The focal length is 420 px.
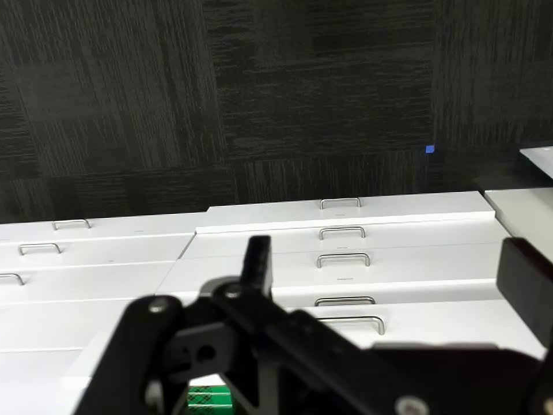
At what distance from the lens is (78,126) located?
1349 millimetres

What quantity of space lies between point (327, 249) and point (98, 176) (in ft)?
2.760

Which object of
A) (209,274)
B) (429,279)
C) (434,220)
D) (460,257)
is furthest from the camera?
(434,220)

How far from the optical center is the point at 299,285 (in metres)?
0.840

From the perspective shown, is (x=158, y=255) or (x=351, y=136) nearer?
(x=158, y=255)

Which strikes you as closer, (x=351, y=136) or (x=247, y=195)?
(x=351, y=136)

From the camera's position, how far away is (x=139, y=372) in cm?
8.7

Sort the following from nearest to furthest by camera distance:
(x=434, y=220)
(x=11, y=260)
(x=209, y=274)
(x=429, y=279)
(x=429, y=279)
(x=209, y=274)
(x=434, y=220)
(x=11, y=260)

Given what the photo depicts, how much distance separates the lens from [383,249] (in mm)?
935

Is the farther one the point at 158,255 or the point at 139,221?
the point at 139,221

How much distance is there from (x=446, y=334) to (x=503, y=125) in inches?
33.39

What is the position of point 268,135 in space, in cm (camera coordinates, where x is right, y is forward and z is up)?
(-2.2, 128.1, 21.8)

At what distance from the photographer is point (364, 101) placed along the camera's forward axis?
1205 mm

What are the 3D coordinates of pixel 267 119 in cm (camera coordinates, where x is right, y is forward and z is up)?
(-2.5, 126.3, 26.3)

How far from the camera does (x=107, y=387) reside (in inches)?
3.30

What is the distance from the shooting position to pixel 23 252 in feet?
3.816

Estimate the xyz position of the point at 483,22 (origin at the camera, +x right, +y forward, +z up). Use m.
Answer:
(0.549, 1.087, 0.492)

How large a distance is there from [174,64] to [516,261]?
123.3cm

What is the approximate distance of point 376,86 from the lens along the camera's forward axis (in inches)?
46.68

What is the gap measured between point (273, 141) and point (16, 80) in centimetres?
78.0

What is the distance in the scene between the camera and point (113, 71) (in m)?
1.268

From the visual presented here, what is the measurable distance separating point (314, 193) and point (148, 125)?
549 millimetres

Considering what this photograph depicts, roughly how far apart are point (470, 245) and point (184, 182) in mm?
879
